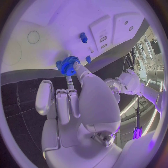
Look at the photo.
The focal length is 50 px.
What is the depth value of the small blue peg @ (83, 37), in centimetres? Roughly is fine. Around 9cm.
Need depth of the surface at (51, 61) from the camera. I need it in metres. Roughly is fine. Around 0.12m.
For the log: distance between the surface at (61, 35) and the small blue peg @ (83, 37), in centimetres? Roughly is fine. Around 5cm.
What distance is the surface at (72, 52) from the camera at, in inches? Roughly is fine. Around 5in.
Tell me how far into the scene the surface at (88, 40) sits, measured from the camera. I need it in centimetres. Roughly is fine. Around 11cm.
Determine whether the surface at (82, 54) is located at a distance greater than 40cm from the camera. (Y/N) N.
